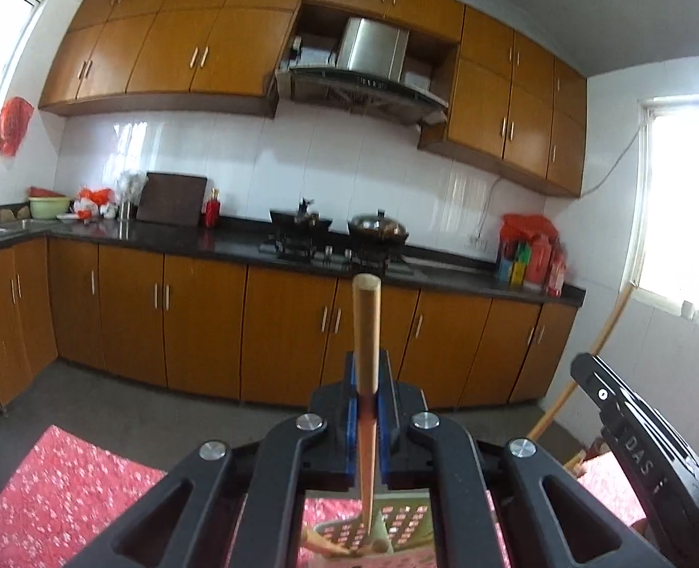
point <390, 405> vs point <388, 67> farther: point <388, 67>
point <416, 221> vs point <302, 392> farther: point <416, 221>
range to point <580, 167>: 1.61 m
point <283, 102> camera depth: 1.59 m
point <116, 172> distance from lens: 1.49 m
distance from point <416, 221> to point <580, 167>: 1.27 m
